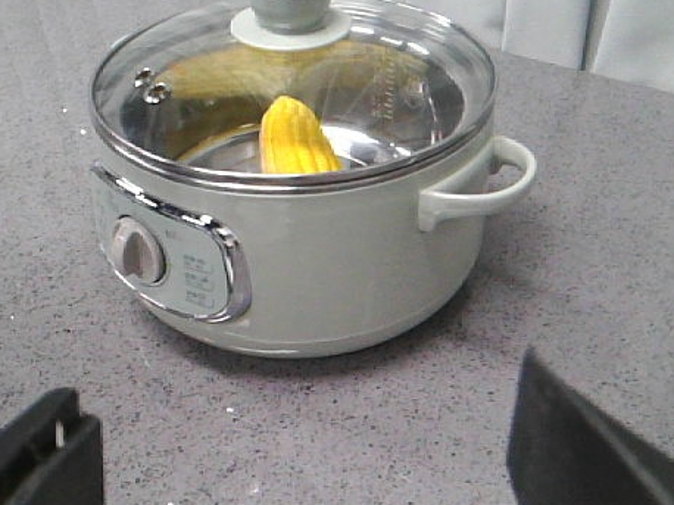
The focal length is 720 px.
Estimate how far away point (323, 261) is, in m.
0.37
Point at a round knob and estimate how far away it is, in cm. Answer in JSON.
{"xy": [136, 253], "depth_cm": 38.9}
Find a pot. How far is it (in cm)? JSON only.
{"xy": [267, 264], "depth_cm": 36.4}
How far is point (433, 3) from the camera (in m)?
0.78
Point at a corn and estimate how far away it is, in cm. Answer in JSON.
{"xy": [293, 142], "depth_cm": 45.5}
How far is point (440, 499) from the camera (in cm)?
36.3
